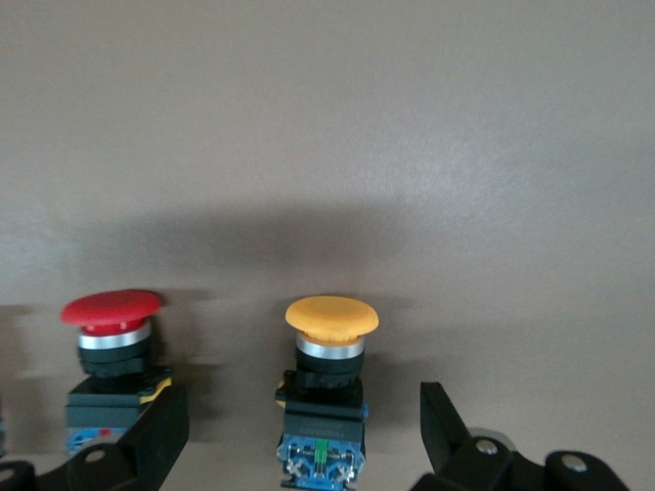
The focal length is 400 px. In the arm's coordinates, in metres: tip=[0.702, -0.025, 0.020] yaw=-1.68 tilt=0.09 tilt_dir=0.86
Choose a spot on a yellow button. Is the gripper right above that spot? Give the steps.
Yellow button: pixel (330, 381)
Where the gripper would land: (304, 388)
Error right in the picture ≈ 0.011 m
Error up in the picture ≈ 0.003 m
Picture right, in the arm's axes = (cos(yaw), sin(yaw)) = (cos(-1.68), sin(-1.68)) = (-0.109, -0.994)
Picture up, in the arm's axes = (-sin(yaw), cos(yaw)) = (0.994, -0.109)
Move = error right · picture right + error up · picture up = 0.011 · (-0.109, -0.994) + 0.003 · (0.994, -0.109) = (0.002, -0.011) m
Target = tip + move = (0.702, -0.025) + (0.002, -0.011) = (0.704, -0.036) m
Distance to move = √(0.002² + (-0.011)²) = 0.011 m
Lined up (within 0.02 m)? 0.011 < 0.02, so yes
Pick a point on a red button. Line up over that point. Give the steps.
Red button: pixel (112, 359)
Where the gripper would land: (304, 388)
Error right in the picture ≈ -0.083 m
Error up in the picture ≈ 0.012 m
Picture right, in the arm's axes = (cos(yaw), sin(yaw)) = (cos(-1.68), sin(-1.68)) = (-0.109, -0.994)
Picture up, in the arm's axes = (-sin(yaw), cos(yaw)) = (0.994, -0.109)
Move = error right · picture right + error up · picture up = -0.083 · (-0.109, -0.994) + 0.012 · (0.994, -0.109) = (0.021, 0.081) m
Target = tip + move = (0.702, -0.025) + (0.021, 0.081) = (0.723, 0.056) m
Distance to move = √(0.021² + 0.081²) = 0.084 m
Lined up to begin with (within 0.02 m)? 0.084 ≥ 0.02, so no
